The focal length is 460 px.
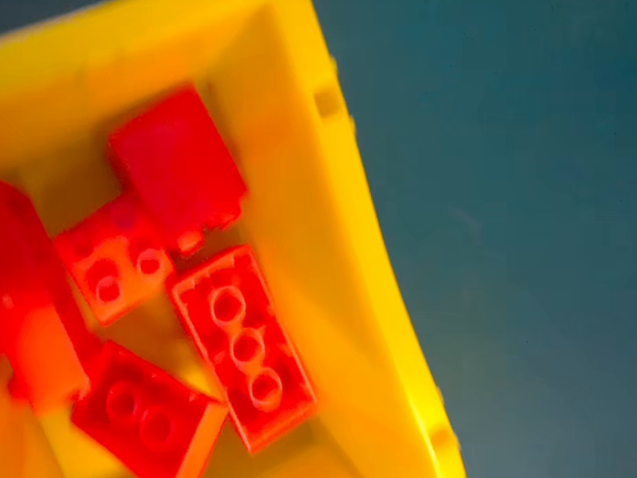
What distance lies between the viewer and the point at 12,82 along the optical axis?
0.09m

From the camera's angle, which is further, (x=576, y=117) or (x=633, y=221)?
(x=633, y=221)

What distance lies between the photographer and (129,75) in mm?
115

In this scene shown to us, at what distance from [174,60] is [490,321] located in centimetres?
19.4

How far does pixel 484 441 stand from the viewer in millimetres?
254

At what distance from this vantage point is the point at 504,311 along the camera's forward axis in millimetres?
255

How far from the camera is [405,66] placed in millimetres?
222

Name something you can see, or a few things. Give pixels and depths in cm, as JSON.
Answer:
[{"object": "yellow bin", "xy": [374, 256], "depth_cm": 13.2}]

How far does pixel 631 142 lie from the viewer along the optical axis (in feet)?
0.94

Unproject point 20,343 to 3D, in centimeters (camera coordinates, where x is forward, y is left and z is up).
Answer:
(11.9, 8.9, -2.9)

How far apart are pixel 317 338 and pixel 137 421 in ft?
0.21

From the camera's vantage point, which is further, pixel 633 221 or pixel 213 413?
pixel 633 221

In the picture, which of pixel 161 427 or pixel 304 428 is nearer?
pixel 161 427

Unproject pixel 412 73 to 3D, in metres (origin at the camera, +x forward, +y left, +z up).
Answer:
(0.224, -0.037, 0.067)

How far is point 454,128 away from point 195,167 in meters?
0.14

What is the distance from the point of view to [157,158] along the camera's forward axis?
14.0cm

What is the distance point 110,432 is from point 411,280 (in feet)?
0.48

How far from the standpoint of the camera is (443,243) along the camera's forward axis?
0.24m
